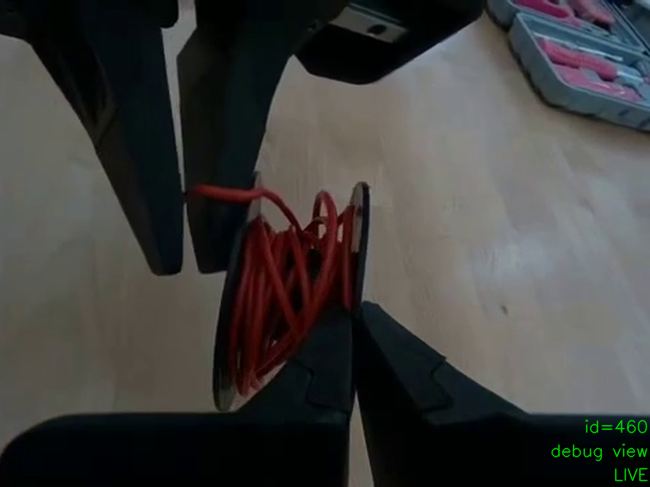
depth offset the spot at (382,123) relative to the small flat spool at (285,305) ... 20 cm
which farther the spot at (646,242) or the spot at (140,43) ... The spot at (646,242)
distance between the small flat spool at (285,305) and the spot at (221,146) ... 4 cm
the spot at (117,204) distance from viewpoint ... 20 cm
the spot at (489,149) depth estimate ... 34 cm
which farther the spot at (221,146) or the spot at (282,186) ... The spot at (282,186)
